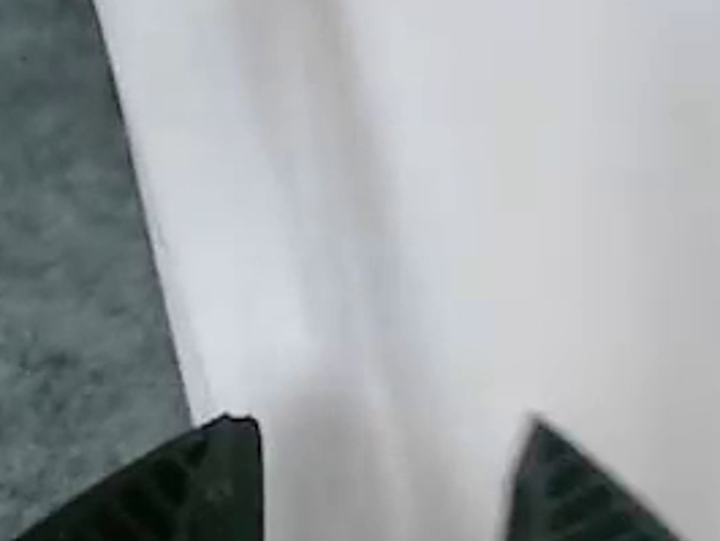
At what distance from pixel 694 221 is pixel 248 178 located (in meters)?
0.056

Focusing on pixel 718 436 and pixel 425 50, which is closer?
pixel 425 50

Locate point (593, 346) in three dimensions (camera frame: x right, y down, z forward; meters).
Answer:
(0.030, 0.010, 0.158)

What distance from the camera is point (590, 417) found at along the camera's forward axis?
0.162 m

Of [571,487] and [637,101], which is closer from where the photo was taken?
[571,487]

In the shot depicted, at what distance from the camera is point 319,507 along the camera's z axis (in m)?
0.165

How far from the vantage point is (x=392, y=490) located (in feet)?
0.540

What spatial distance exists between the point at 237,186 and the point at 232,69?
0.047 feet

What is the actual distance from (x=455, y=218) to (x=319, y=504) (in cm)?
4.4

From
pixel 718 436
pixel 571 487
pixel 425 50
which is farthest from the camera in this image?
pixel 718 436

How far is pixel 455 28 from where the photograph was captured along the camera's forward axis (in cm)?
14.1

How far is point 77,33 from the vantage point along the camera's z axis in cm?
13.7

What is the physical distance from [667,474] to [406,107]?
0.063 metres

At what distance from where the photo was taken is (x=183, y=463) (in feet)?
0.394

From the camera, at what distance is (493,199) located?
0.490 feet

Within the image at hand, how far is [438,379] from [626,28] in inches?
1.96

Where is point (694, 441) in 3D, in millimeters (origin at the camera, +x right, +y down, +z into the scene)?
(45, 23, 165)

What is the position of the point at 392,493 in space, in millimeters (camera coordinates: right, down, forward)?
(4, 30, 165)

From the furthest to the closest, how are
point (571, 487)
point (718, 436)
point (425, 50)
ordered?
point (718, 436)
point (425, 50)
point (571, 487)

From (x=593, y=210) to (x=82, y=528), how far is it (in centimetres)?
7.5

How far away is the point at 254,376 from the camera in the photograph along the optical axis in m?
0.157

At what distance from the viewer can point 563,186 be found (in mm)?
149
